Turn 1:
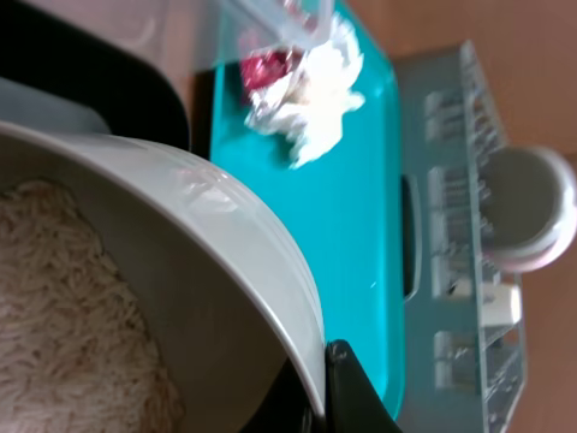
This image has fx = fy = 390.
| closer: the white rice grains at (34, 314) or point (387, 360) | white rice grains at (34, 314) |
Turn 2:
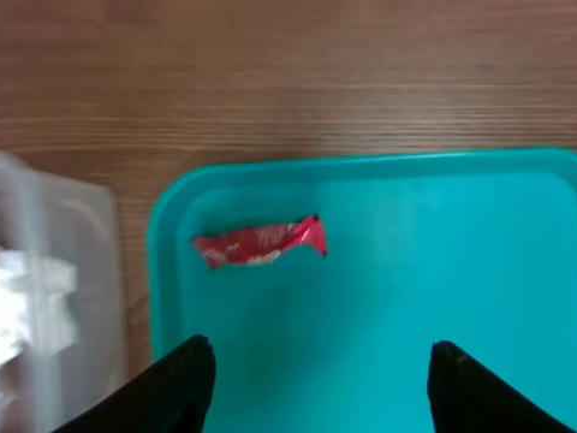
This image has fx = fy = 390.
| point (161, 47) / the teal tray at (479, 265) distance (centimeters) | 25.5 |
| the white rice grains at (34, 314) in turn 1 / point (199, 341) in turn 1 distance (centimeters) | 4.5 |
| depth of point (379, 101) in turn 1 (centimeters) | 46.9 |
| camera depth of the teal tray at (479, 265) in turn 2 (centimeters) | 24.7 |
